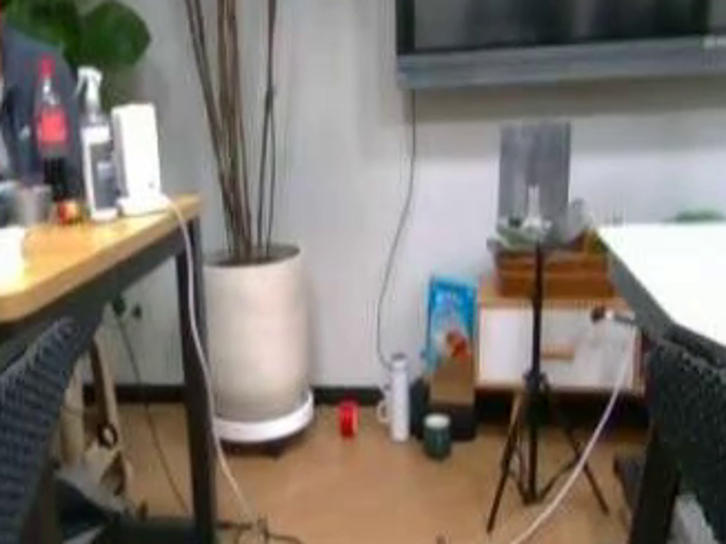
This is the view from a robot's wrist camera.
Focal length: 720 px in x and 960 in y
(1) Depth to the point at [21, 212], please.
(1) 1.95 m
(2) 1.36 m
(3) 2.80 m
(4) 0.95 m
Solution: 2
(2) How far apart, point to point, are the point at [338, 491] and the point at [149, 429]?
(1) 0.82 m
(2) 0.40 m
(3) 1.65 m
(4) 3.35 m
Solution: 1
(3) distance from camera to the point at [478, 325]?
(1) 2.30 m
(2) 1.10 m
Solution: 1
(4) Find the distance between the point at [338, 491] and the camera.
(1) 3.17 m
(2) 2.13 m
(3) 7.05 m
(4) 4.73 m
Solution: 2
(5) How far from the point at [21, 212] is the point at [662, 61]?
(1) 1.88 m
(2) 0.80 m
(3) 0.52 m
(4) 1.23 m
Solution: 1
(6) Determine whether the point at [429, 14] is located at a distance greater than 2 m from the camera.
(1) No
(2) Yes
Solution: 2
(7) Distance of the point at [149, 429] from the lens?
(1) 1.21 m
(2) 5.33 m
(3) 2.54 m
(4) 11.20 m
Solution: 3
